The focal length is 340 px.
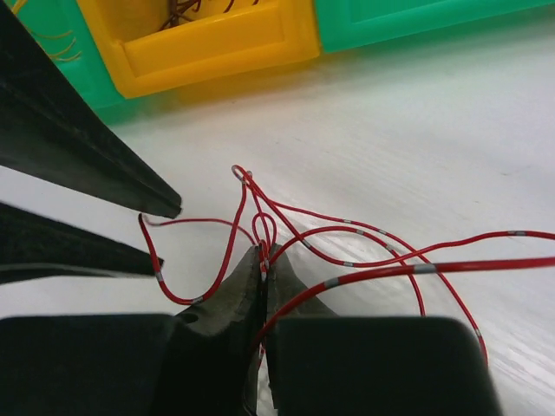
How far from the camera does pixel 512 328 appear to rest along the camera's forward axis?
123 millimetres

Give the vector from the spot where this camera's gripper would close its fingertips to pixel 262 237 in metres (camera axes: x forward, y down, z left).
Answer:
(0.020, -0.006, 0.003)

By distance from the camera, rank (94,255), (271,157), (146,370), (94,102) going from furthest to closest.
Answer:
(94,102)
(271,157)
(94,255)
(146,370)

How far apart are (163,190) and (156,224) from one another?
94 mm

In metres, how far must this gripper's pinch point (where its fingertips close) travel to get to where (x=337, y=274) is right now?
0.032

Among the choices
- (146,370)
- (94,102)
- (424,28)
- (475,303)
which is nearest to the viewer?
(146,370)

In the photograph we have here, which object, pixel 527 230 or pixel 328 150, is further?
pixel 328 150

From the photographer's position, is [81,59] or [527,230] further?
[81,59]

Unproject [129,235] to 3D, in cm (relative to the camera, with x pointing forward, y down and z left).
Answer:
(19.8, 1.4, 8.7)

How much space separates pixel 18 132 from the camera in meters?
0.079

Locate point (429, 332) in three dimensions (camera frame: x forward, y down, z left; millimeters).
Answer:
(33, 12, -15)

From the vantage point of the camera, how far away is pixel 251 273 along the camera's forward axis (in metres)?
0.109

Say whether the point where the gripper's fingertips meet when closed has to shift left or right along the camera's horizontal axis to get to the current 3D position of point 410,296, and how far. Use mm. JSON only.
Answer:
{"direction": "right", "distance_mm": 58}

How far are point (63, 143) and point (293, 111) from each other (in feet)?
0.426

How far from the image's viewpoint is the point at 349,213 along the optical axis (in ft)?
0.521

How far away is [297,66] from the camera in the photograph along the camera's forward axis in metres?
0.200

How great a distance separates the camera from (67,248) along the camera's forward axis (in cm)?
7.5

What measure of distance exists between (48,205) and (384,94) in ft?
0.740

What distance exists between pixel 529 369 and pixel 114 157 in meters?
0.150

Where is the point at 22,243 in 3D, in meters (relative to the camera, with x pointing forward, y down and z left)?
(0.066, 0.007, 0.050)

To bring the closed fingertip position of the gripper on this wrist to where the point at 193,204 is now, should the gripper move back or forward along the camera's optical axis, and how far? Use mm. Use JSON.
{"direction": "forward", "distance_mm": 41}

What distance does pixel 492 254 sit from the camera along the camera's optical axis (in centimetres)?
13.3

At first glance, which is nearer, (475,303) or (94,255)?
(94,255)

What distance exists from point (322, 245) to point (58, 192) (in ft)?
0.617

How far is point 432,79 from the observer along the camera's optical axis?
168mm

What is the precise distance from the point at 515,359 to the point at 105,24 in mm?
240

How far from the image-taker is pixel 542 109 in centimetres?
14.6
